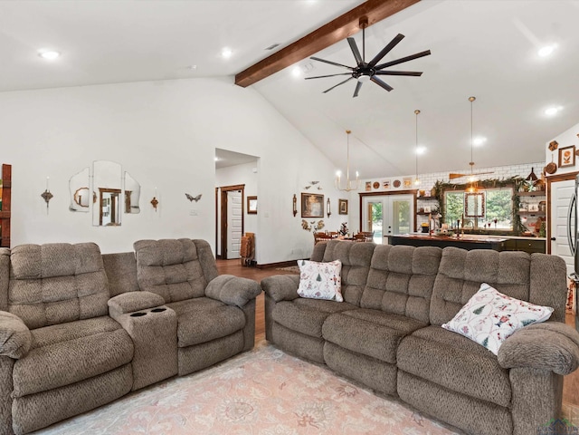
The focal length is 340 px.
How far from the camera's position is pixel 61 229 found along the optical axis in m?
4.67

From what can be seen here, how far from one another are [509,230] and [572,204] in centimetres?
248

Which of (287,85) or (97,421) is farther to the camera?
(287,85)

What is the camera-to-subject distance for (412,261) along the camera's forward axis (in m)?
2.82

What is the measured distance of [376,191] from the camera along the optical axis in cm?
965

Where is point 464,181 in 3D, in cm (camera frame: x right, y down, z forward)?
(420, -86, 805)

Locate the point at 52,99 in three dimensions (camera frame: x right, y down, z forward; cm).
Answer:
(-319, -159, 451)

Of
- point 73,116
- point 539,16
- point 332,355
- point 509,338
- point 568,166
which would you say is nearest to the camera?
point 509,338

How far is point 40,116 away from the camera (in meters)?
4.42

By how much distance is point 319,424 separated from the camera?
201 centimetres

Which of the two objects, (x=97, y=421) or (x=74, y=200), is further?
(x=74, y=200)

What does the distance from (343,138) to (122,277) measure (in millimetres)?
6278

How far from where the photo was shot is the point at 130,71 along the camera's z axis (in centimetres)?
459

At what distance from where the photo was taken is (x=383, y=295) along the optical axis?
286cm

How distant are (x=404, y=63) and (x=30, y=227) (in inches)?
229

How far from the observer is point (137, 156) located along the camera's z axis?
535cm

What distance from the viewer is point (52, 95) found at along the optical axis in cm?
452

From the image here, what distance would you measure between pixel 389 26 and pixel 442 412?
4.59 meters

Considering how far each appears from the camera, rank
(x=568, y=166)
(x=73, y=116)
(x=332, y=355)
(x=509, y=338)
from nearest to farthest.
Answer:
(x=509, y=338)
(x=332, y=355)
(x=73, y=116)
(x=568, y=166)

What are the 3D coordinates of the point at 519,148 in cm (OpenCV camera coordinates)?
(462, -139, 674)

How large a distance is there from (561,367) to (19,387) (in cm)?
272

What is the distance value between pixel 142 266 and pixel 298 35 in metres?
3.91
